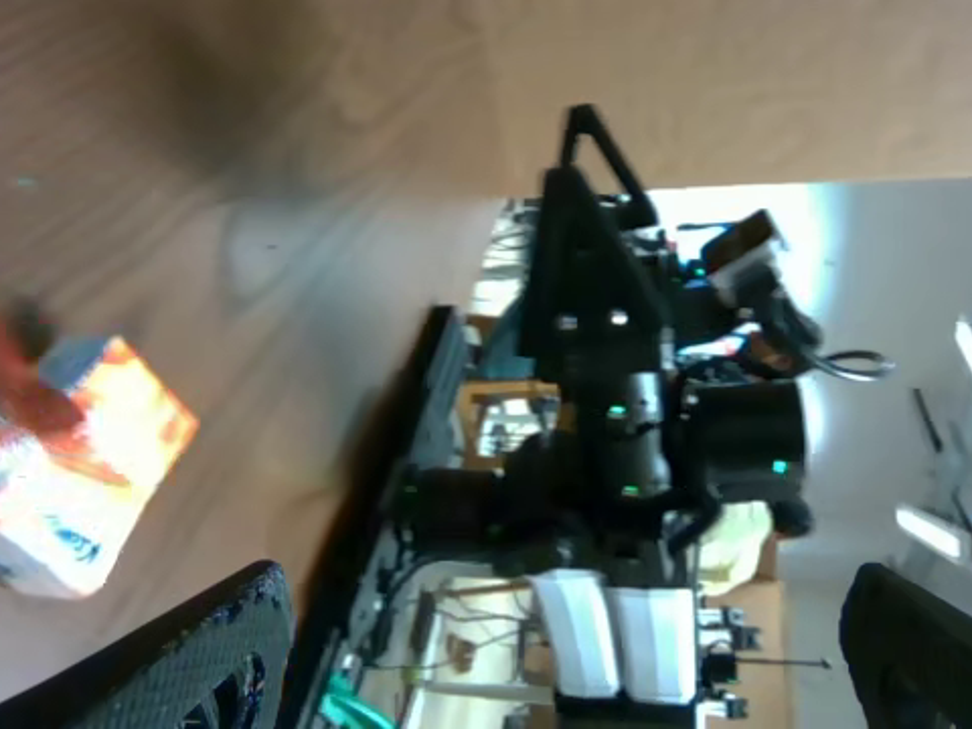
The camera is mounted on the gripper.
[INFO] orange packet position in the image: (49,466)
